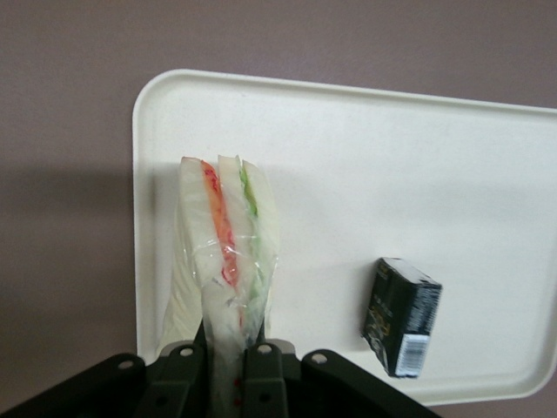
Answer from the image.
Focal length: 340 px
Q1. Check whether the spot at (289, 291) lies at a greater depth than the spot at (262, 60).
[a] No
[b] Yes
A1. b

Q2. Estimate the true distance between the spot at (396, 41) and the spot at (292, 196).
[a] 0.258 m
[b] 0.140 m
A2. b

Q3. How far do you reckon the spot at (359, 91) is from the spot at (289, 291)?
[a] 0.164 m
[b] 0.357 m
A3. a

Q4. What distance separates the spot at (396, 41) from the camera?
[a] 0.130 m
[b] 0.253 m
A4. b

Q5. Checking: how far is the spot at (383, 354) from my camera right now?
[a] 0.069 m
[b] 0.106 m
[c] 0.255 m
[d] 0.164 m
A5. c

